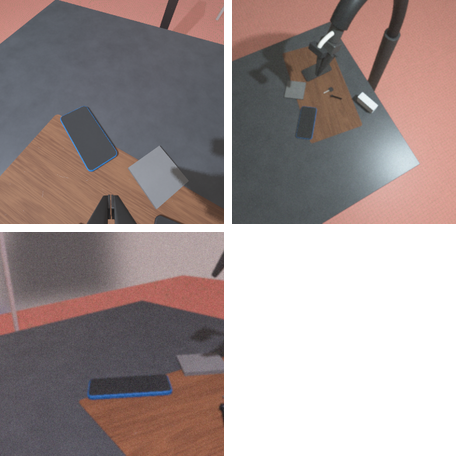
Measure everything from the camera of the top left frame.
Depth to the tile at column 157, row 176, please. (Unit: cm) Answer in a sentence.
From the lens, the tile at column 157, row 176 is about 33.4 centimetres away.
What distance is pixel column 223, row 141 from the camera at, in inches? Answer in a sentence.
From the lens, pixel column 223, row 141 is about 15.6 inches away.
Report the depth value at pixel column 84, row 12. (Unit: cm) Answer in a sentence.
Seen from the camera, pixel column 84, row 12 lies at a depth of 66.3 centimetres.
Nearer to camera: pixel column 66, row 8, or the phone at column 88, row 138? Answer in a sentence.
Of the phone at column 88, row 138 and pixel column 66, row 8, the one nearer the lens is the phone at column 88, row 138.
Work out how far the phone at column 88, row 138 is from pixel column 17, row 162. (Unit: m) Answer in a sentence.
The straight-line distance between the phone at column 88, row 138 and pixel column 17, row 162 is 0.155 metres.
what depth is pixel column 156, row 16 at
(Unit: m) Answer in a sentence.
The camera sees pixel column 156, row 16 at a depth of 2.374 metres.
